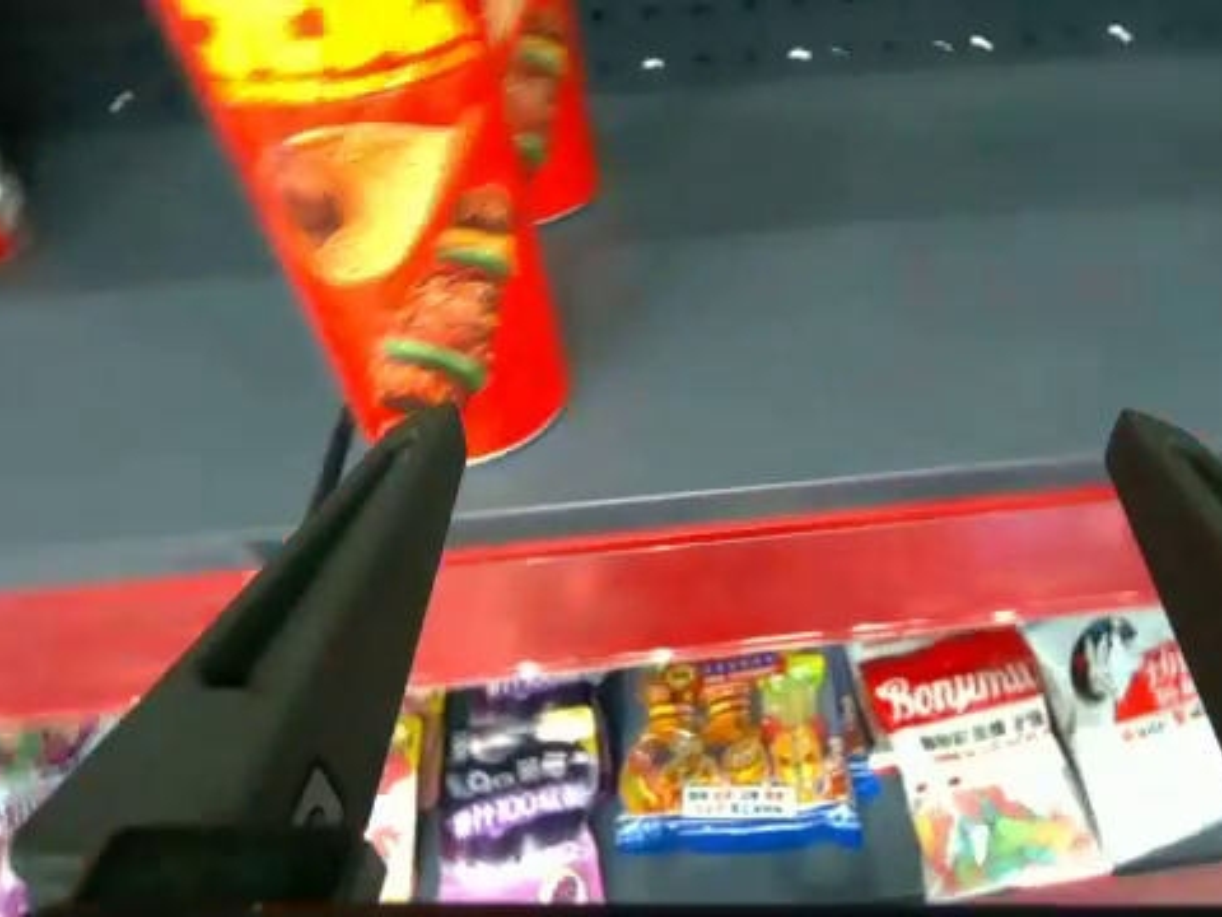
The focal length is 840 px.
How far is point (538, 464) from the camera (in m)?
0.242
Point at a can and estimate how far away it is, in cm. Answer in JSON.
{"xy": [342, 85], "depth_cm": 16.9}
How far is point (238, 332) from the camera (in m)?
0.291
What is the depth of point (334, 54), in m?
0.165
